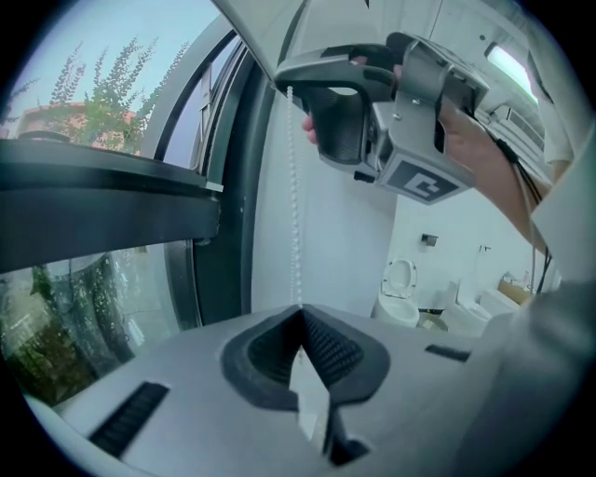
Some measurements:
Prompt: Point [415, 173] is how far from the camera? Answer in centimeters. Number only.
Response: 7.0

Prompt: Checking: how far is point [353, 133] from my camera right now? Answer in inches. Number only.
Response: 4.0

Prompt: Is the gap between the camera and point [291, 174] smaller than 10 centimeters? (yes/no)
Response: No

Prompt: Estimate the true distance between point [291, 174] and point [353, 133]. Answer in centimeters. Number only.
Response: 13.5

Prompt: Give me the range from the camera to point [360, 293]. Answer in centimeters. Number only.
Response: 21.4

